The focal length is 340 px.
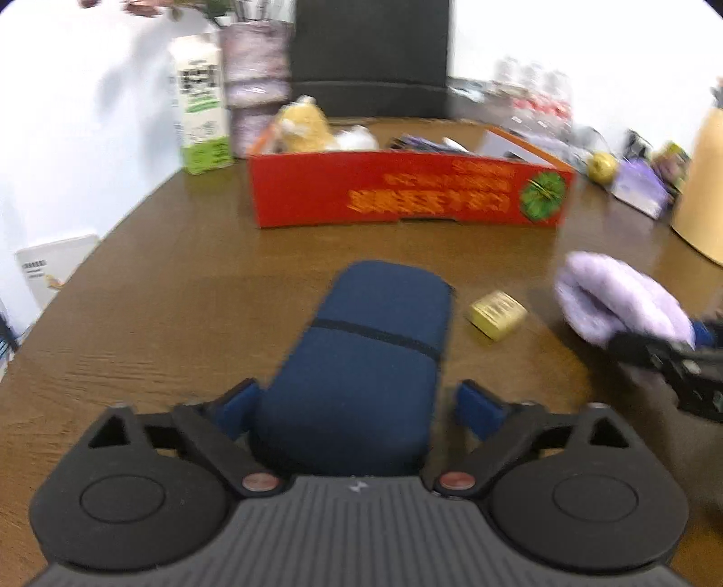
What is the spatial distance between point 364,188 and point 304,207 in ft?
0.183

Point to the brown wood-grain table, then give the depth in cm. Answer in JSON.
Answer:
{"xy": [157, 280], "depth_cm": 23.8}

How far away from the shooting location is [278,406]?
0.127 metres

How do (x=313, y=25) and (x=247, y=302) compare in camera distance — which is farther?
(x=313, y=25)

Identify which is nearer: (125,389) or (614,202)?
(125,389)

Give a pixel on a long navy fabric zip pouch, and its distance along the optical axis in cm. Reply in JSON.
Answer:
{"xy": [371, 351], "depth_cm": 14.7}

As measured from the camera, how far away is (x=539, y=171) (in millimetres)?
279

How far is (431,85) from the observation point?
45.1cm

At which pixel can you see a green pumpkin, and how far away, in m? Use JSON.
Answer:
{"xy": [542, 197], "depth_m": 0.298}

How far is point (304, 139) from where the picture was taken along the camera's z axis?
1.123 ft

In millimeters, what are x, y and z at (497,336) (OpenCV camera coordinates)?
(81, 21, 189)

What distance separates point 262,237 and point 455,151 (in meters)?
0.218

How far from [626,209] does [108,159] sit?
3.407 feet

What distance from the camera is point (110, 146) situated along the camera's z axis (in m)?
0.536

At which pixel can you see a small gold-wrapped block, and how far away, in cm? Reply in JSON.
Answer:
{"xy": [497, 314], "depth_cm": 19.2}

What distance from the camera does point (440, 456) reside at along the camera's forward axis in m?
0.135

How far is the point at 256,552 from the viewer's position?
0.040 metres

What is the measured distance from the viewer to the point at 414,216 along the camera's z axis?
305mm

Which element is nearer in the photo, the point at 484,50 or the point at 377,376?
the point at 377,376

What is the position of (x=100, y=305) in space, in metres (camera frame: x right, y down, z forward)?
(-0.207, 0.004, 0.212)

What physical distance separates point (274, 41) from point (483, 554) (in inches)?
22.78
